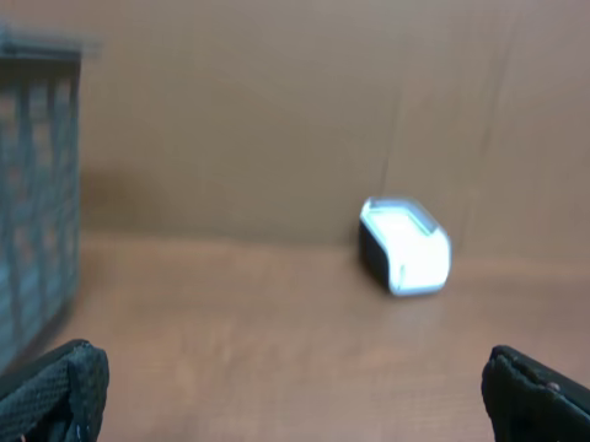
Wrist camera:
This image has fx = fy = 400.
Roughly how far is the spot at pixel x=188, y=147 from the spot at pixel x=315, y=387 in the actual scene?
Answer: 39.3 cm
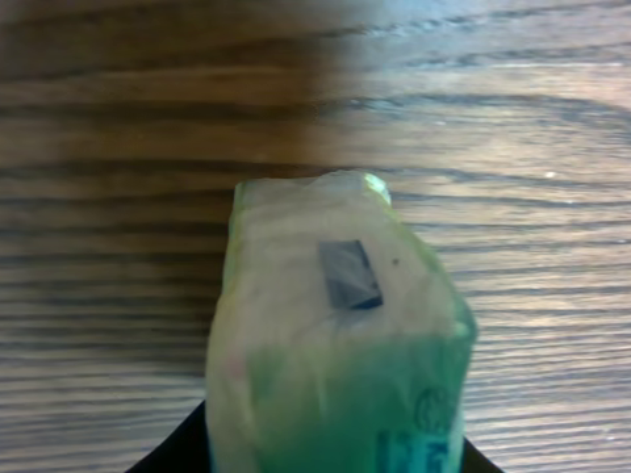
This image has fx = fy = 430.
Roughly how far is the spot at pixel x=149, y=356 from the spot at pixel x=321, y=258 in the actual scene?
Answer: 5.0 cm
